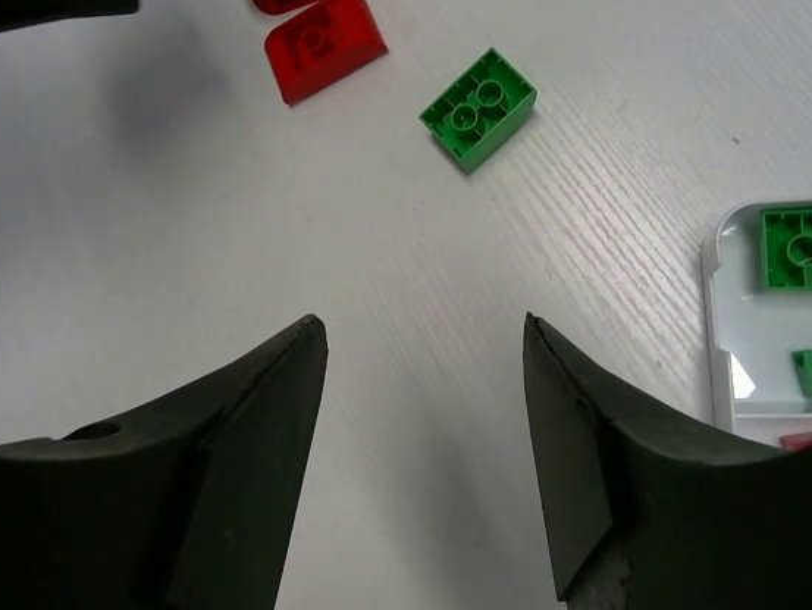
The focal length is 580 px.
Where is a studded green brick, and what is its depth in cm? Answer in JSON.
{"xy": [479, 108], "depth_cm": 27.4}
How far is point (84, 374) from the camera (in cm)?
33.5
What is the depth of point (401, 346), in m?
0.287
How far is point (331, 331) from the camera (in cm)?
29.7
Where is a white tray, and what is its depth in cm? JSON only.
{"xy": [717, 346], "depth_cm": 23.2}
